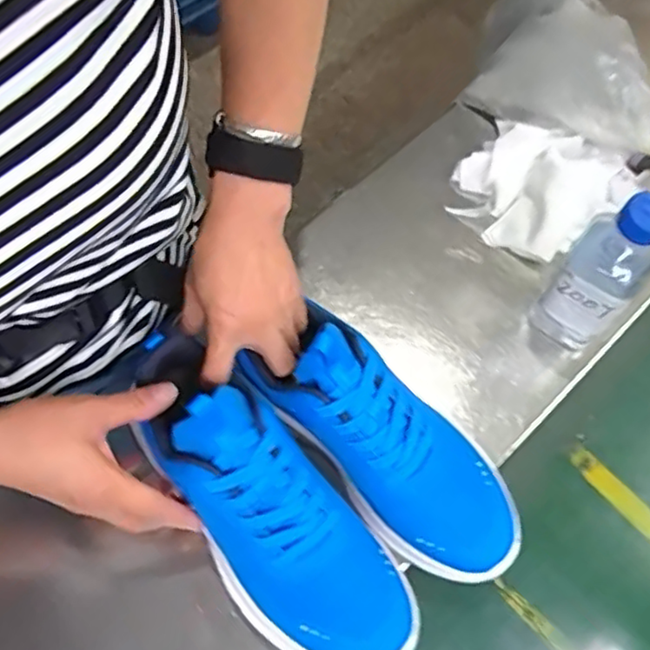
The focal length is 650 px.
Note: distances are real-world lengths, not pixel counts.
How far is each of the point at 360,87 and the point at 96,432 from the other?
50.53 inches

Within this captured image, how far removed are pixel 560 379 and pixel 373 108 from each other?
1.081 metres

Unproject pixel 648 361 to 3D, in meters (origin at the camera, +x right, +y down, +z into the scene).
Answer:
(0.280, 0.031, 0.564)

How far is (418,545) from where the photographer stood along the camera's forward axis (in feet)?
1.462

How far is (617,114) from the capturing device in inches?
22.74

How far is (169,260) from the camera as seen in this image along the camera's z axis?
0.475m

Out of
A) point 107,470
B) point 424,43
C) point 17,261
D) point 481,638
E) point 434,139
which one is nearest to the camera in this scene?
point 17,261

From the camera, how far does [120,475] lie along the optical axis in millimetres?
387

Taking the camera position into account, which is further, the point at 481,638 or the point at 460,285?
the point at 460,285

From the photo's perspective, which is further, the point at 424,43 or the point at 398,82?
the point at 424,43

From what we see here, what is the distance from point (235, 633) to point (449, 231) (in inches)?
15.11

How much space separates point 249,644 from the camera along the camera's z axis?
455 mm

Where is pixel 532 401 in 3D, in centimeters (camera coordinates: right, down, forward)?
(17.0, 6.3, 53.5)

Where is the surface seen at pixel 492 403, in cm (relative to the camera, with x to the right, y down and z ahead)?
(13.7, 6.4, 53.5)

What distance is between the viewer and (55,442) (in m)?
0.368

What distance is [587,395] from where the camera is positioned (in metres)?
0.557

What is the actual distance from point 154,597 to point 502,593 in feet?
0.860

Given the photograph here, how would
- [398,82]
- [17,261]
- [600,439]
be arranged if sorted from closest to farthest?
[17,261], [600,439], [398,82]

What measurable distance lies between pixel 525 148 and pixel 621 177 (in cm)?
9.4

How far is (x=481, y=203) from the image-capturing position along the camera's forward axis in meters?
0.606

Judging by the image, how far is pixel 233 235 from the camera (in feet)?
1.332

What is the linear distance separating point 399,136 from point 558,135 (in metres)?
0.879

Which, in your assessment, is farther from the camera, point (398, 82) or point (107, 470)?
point (398, 82)
